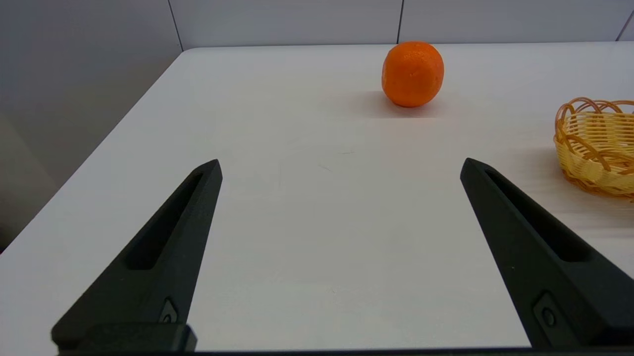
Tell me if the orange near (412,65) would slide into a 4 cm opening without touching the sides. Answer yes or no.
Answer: No
